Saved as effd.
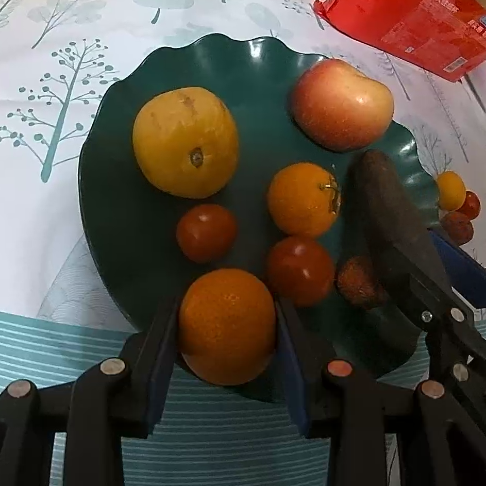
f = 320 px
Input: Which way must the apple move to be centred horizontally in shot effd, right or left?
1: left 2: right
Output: 1
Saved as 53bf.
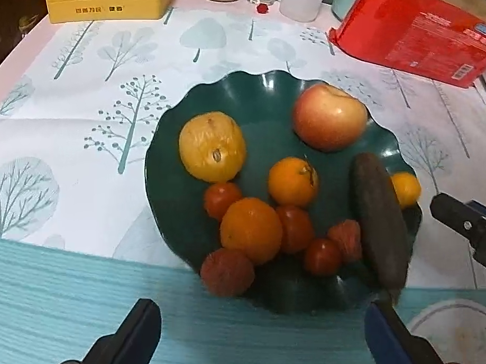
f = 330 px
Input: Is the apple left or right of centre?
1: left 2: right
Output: 2
